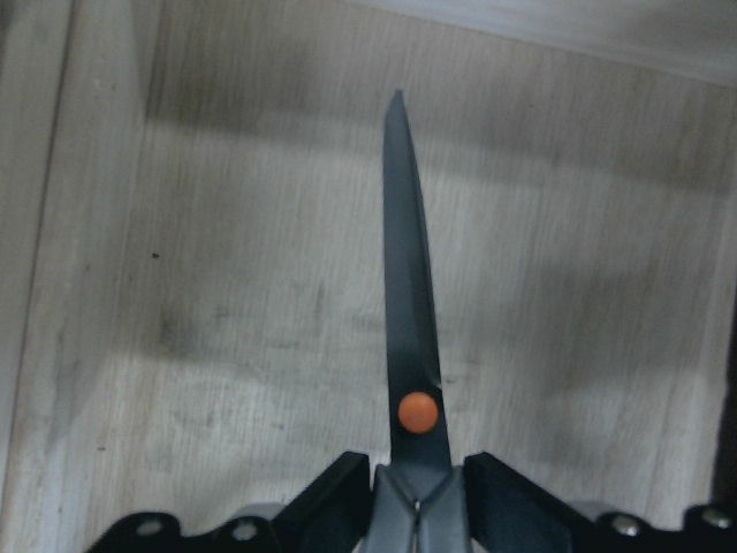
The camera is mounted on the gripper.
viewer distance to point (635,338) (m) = 0.197
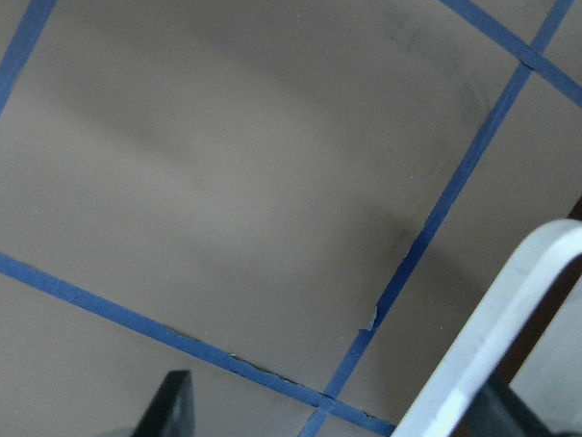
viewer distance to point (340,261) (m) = 0.267
